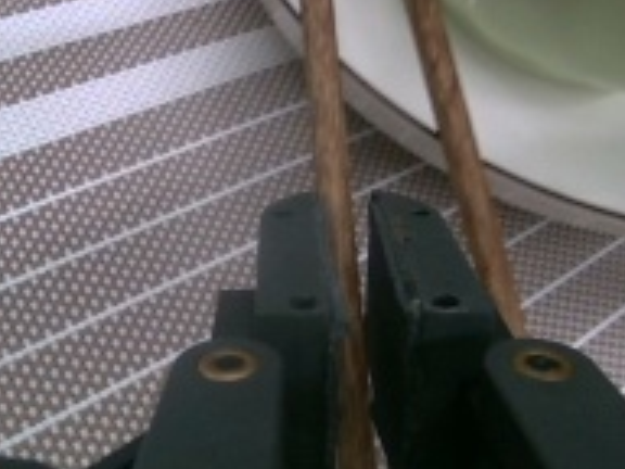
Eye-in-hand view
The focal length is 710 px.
[request] I want to know how far pixel column 115, row 372 is from pixel column 131, row 56. Measure in centimeters. Tell me briefly.
[reply] 7.2 cm or so.
[request] Depth of pixel column 623, row 359 from the viewer? Measure in centimeters. Tell me briefly.
[reply] Roughly 15.7 cm.
[request] I'm wondering how far pixel column 236, row 70 is from pixel column 623, row 359. Measure in centimeters. Tell me briefly.
[reply] I get 10.7 cm.
